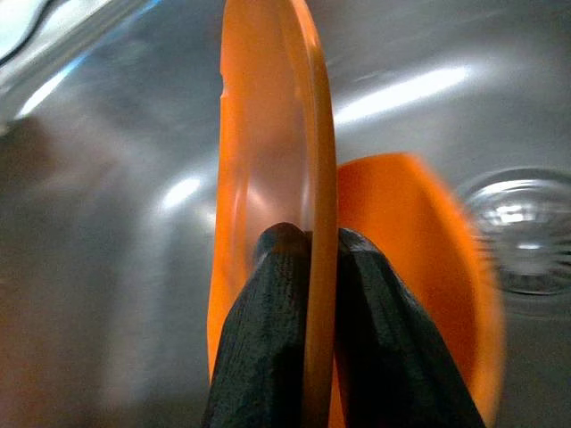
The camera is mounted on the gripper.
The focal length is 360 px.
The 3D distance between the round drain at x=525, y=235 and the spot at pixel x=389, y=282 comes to 9 in.
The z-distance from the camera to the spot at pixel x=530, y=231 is 10 in.
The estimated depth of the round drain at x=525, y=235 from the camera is 10 in.
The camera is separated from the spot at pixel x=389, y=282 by 3 in.
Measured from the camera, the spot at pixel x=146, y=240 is 14 in away.
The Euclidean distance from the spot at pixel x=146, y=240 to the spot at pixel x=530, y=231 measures 13 in.
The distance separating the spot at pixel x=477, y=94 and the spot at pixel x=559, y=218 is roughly 4 in.
